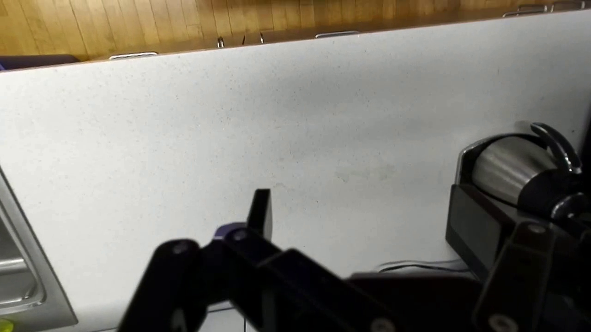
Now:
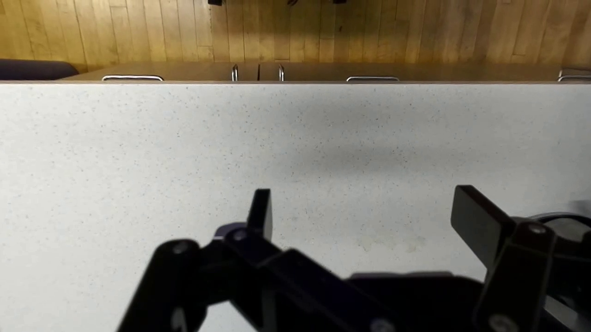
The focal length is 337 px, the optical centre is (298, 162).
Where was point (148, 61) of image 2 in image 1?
[143, 44]
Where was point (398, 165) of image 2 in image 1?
[363, 105]
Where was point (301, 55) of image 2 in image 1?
[284, 23]
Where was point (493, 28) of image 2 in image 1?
out of view
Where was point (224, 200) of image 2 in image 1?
[222, 149]
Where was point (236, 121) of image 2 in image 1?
[223, 81]
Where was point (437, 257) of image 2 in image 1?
[407, 182]
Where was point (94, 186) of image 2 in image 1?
[116, 147]
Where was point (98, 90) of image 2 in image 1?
[108, 66]
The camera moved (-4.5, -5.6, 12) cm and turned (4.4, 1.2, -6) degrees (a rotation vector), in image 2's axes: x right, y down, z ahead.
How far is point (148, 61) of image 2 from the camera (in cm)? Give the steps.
In image 1: (143, 44)
Lens distortion: small
Corrected for the turn = (143, 44) rotated by (-4.4, -1.2, 6) degrees = (150, 56)
Parallax in y = 56 - 61 = -5 px, too small to triangulate
Depth by eye ≈ 126.8 cm
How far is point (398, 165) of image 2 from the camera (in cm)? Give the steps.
In image 1: (363, 105)
Lens distortion: small
Corrected for the turn = (363, 105) rotated by (-4.4, -1.2, 6) degrees = (359, 138)
Parallax in x = 359 - 398 = -39 px
Pixels from centre = 359 - 298 = 61 px
Depth = (focal length · move right - pixels from centre · move ahead) / parallax = (337 · (-4.5) - 61 · 12) / (-39) = (-1516.5 - 732) / (-39) = -2248.5 / (-39) = 57.7 cm
